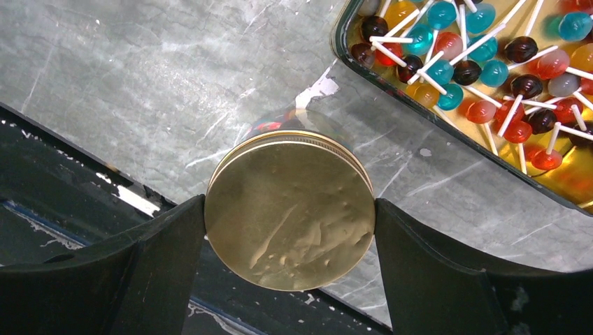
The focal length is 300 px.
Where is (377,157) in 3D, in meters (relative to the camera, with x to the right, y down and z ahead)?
(0.051, -0.006, 0.202)

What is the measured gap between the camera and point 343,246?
0.147 metres

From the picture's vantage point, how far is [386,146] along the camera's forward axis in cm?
20.0

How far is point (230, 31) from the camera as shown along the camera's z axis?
0.174 meters

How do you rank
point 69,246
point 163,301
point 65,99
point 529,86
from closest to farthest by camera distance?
point 163,301 → point 529,86 → point 65,99 → point 69,246

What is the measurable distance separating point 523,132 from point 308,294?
191mm

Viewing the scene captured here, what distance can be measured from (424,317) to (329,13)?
156mm

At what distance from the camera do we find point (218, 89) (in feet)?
0.614

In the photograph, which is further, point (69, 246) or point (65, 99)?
point (69, 246)

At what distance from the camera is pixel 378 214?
137mm

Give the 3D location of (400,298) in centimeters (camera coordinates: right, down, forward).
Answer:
(3.5, 4.7, 10.8)

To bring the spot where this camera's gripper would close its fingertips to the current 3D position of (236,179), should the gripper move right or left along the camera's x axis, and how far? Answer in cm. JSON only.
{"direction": "left", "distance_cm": 2.3}

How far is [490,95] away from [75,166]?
10.81 inches

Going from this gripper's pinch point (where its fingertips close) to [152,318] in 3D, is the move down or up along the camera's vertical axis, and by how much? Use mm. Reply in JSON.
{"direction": "down", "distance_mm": 29}

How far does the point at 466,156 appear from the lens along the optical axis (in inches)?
7.94

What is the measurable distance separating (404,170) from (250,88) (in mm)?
115

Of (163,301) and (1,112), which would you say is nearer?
(163,301)

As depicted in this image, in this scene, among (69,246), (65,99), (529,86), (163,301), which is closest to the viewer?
(163,301)

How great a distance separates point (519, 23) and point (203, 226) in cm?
19.9

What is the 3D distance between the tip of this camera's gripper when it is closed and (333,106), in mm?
74

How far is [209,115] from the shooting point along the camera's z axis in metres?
0.194

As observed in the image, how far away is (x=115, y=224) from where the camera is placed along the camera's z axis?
0.225 metres

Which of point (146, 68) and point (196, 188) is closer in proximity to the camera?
point (146, 68)

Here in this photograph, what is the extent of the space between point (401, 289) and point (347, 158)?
5.7 cm

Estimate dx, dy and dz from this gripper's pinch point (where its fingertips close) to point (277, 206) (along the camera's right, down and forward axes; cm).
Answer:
(-0.5, 0.0, -0.9)

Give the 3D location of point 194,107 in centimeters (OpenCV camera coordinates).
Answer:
(-6.8, -3.7, 19.2)

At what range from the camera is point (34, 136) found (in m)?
0.200
